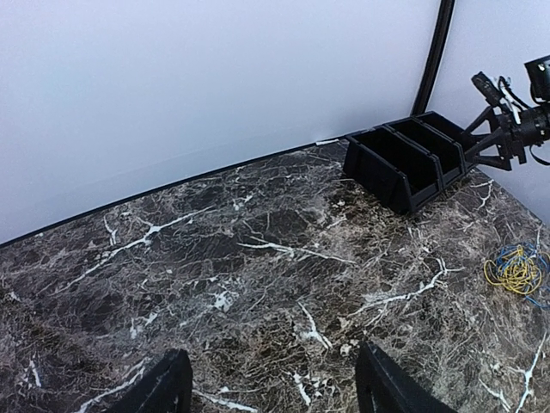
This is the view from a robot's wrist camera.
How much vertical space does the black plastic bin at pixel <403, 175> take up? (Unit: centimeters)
8.0
